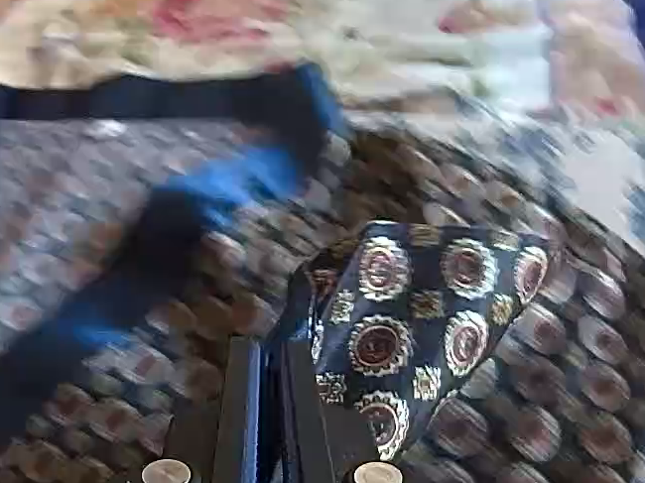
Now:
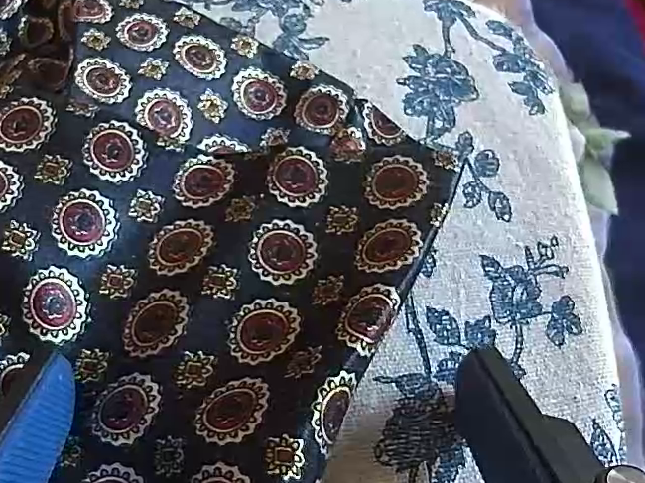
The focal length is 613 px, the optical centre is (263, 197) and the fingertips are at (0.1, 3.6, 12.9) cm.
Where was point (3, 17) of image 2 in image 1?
[329, 158]
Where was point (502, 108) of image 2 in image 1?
out of view
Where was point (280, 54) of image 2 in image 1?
[555, 199]
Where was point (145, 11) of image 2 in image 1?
[453, 163]
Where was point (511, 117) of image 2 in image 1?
out of view
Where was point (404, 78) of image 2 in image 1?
[629, 212]
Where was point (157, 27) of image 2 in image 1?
[468, 177]
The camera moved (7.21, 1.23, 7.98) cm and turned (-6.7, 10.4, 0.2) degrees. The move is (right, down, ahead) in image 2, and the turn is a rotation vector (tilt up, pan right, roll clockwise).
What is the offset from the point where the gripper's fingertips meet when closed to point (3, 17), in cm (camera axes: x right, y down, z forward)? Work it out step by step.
Same point in image 1: (329, 158)
Lens distortion: too large to triangulate
Depth ≈ 16.9 cm
Right of the camera ≈ -7.9 cm
Down from the camera ≈ -5.5 cm
Offset = (right, down, depth) - fingertips = (-7.9, -5.5, 16.9) - (0.1, 3.6, 12.9) = (-8.0, -9.1, 4.0) cm
Between the fingers? no
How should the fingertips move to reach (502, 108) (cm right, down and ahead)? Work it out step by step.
Same point in image 1: out of view, so can't triangulate
Depth ≈ 16.3 cm
Right of the camera ≈ 6.8 cm
Down from the camera ≈ -2.5 cm
Offset = (right, down, depth) - fingertips = (6.8, -2.5, 16.3) - (0.1, 3.6, 12.9) = (6.7, -6.1, 3.4) cm
Between the fingers? no
